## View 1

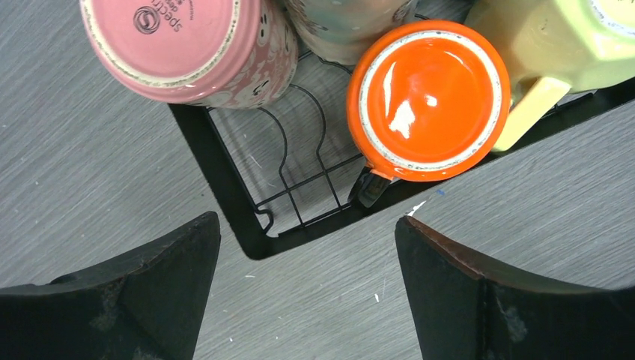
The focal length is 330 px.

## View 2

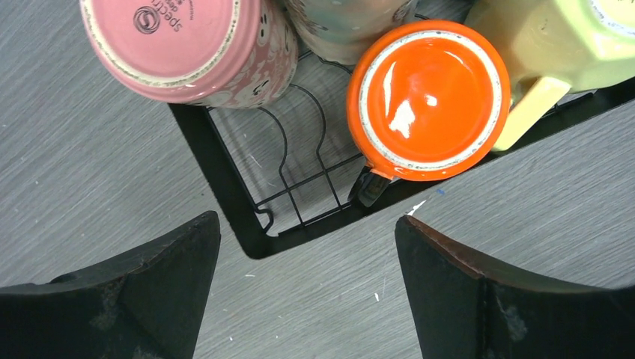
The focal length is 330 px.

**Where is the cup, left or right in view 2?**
Right.

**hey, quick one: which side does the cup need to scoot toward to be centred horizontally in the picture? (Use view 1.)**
Left.

